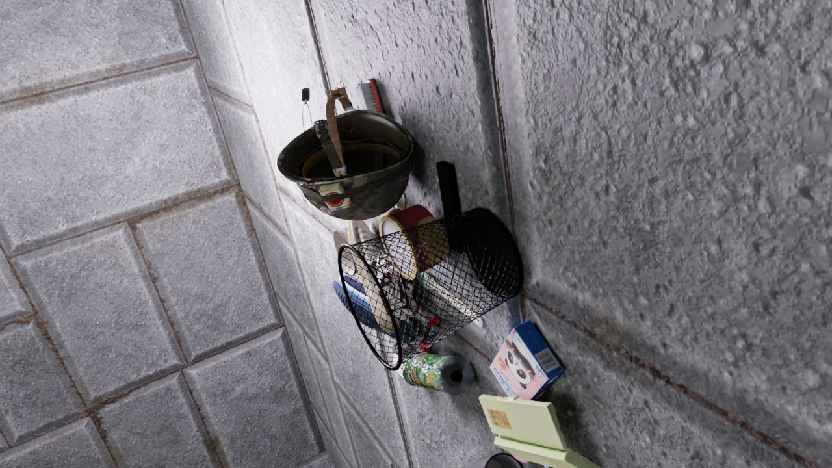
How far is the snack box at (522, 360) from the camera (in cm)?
89.3
